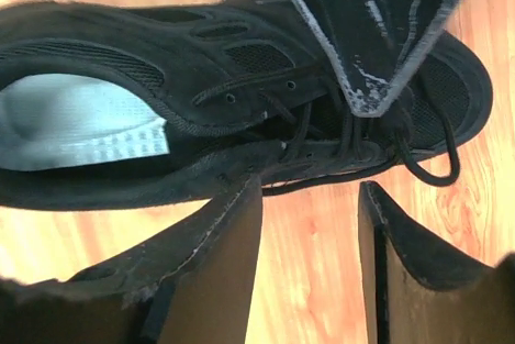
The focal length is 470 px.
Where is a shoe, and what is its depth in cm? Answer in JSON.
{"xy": [97, 107], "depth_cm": 22.3}
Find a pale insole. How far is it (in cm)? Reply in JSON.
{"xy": [65, 120], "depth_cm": 22.0}
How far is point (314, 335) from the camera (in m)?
0.34
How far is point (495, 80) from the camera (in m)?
0.32
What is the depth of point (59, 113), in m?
0.22
